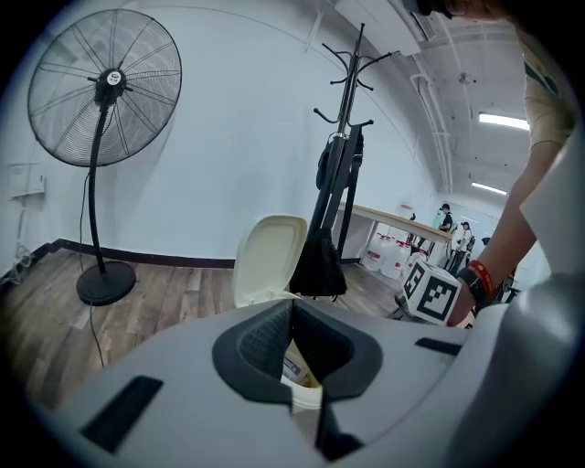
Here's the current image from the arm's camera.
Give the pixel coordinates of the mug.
This image doesn't seem to have a mug in it.
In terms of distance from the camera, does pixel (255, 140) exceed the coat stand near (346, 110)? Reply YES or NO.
YES.
